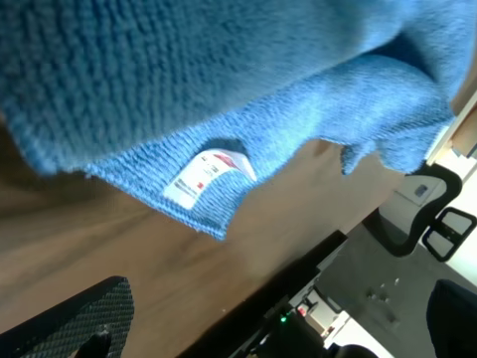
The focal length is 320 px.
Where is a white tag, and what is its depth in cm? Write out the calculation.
Location: (213, 162)
Edge pixels: (163, 194), (246, 158)
Apparent size = √((246 - 163)² + (194 - 158)²) = 90 px
True size ≈ 3.6 cm
Distance = focal length · true size / apparent size = 320 · 3.6 / 90 = 12.8 cm
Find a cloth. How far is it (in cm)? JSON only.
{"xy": [131, 83], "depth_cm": 5.7}
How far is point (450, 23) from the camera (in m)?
0.143
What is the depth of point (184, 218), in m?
0.134
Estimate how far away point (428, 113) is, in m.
0.155
